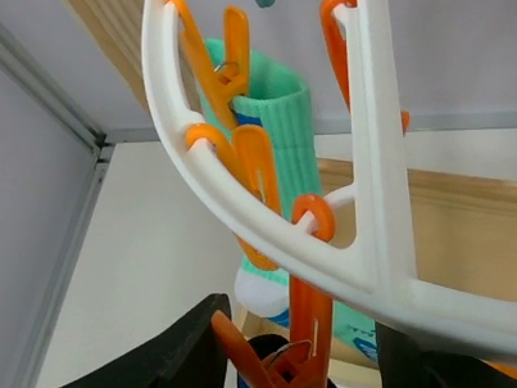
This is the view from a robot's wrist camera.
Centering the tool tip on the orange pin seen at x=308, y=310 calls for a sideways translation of 0.3 cm to the right.
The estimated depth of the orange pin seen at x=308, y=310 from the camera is 13.4 cm.
